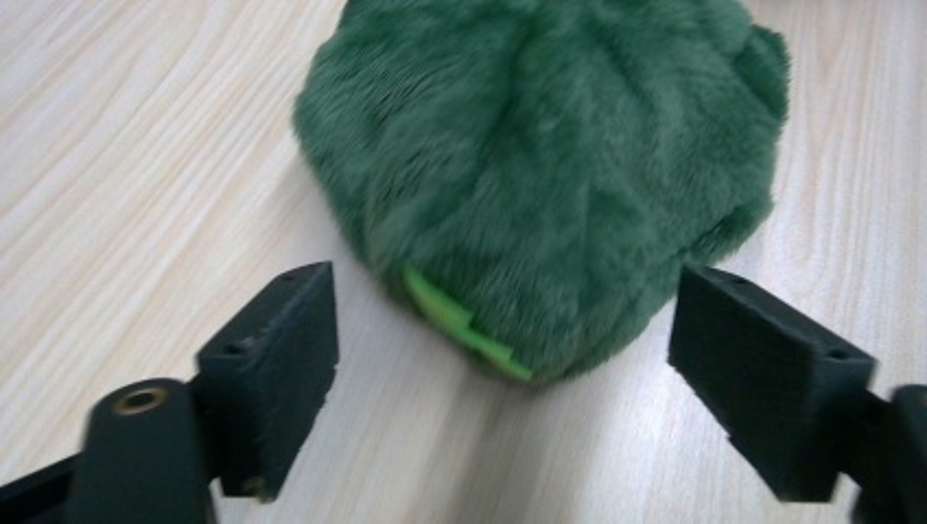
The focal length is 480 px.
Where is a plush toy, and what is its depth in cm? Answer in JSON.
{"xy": [547, 164], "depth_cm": 12.7}
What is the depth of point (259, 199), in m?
0.19
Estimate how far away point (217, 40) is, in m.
0.23
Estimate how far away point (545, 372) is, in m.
0.14
